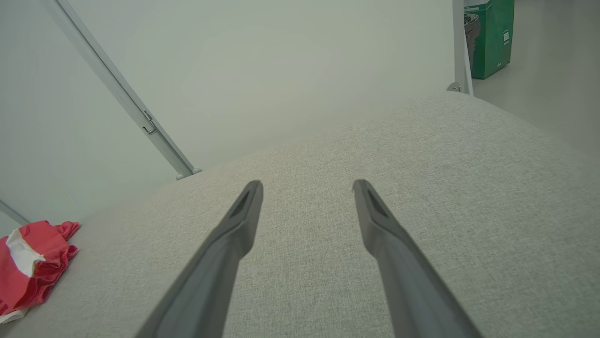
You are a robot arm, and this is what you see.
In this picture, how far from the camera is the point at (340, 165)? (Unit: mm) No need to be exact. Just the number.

320

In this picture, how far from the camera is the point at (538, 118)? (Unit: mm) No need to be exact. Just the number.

878

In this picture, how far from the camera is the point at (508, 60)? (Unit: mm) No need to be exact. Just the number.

1212

